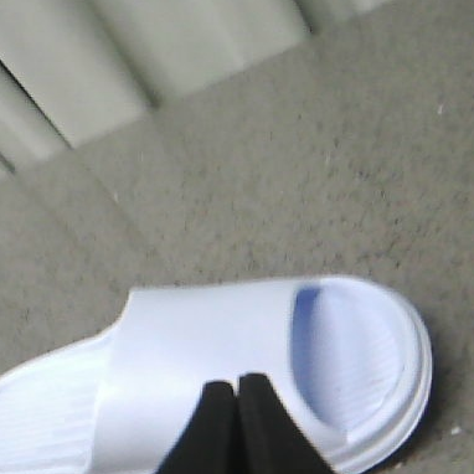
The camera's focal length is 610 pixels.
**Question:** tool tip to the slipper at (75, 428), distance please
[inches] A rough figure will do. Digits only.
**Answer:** 7

